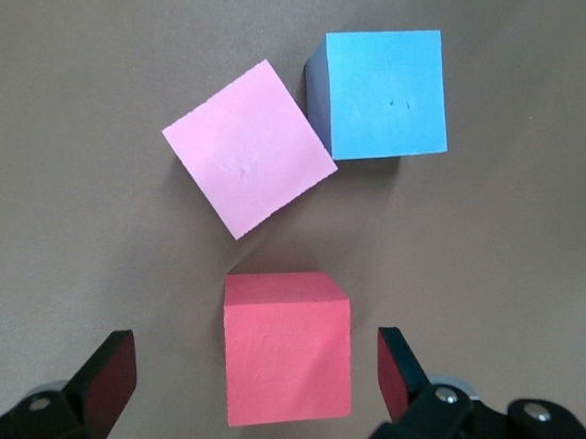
**Question:** Using screen coordinates where y increases downward, is the dy needed to move a cursor from the light blue block @ (374,82) to the pink block @ (287,321) positive or negative?
a: negative
b: positive
**Answer:** b

**Question:** Discarding the one that sits lower in the picture, which of the light blue block @ (374,82) or the pink block @ (287,321) is kept?
a: the light blue block
b: the pink block
**Answer:** a

